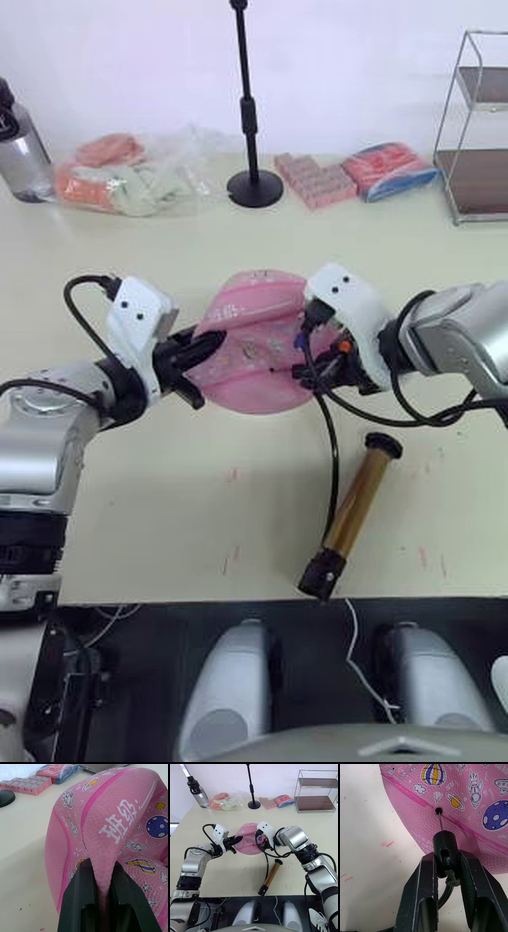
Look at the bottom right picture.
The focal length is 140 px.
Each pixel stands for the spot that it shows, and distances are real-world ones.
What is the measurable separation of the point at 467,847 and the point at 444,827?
2.7cm

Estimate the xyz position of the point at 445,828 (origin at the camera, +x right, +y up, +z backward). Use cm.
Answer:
(2.0, 1.8, -12.6)

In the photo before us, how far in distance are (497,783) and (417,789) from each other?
0.067m

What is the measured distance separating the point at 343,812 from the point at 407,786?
20.7cm

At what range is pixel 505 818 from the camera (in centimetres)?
9.6

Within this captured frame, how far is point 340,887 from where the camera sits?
24.5cm

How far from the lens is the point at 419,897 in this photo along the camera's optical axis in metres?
0.061

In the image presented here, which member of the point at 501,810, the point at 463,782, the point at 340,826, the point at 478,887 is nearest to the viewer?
the point at 478,887

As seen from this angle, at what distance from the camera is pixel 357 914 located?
0.747 ft

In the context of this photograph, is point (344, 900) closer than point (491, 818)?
No

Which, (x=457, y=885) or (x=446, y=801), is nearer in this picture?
(x=457, y=885)

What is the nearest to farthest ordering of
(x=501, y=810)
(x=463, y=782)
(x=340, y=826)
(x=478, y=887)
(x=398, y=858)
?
(x=478, y=887) → (x=501, y=810) → (x=463, y=782) → (x=398, y=858) → (x=340, y=826)

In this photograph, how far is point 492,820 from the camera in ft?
0.337

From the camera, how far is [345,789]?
0.943ft

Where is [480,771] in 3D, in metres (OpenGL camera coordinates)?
(0.046, 0.062, -0.106)

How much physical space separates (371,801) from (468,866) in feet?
0.813

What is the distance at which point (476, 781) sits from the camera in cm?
11.2

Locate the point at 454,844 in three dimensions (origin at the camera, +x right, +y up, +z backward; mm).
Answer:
(22, 2, -97)

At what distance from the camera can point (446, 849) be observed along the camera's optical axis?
92 mm

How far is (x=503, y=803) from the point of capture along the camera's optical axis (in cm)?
9.8

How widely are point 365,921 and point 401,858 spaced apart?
0.116m

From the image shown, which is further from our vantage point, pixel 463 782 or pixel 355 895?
pixel 355 895

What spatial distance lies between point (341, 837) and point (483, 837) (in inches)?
10.17
